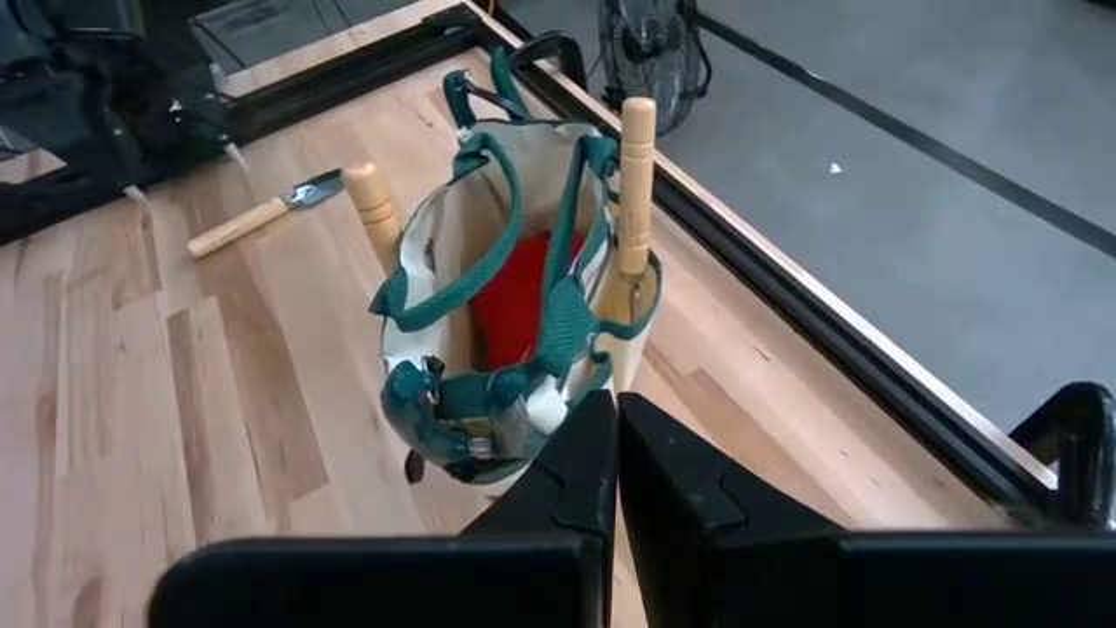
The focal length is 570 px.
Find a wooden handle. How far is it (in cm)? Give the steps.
Position in the image: (637, 114)
Endpoints: (634, 275), (638, 98)
Apparent size = √((638 − 634)² + (275 − 98)²) = 177 px
Real size ≈ 9.2 cm
Distance from the camera = focal length × real size ÷ apparent size = 570 × 9.2 ÷ 177 = 29.6 cm
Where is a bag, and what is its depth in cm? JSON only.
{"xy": [455, 243], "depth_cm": 33.3}
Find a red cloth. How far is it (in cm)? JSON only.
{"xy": [506, 306], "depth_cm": 35.5}
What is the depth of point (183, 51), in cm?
63.5
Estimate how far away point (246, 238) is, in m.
0.54
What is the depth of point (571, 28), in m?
2.47
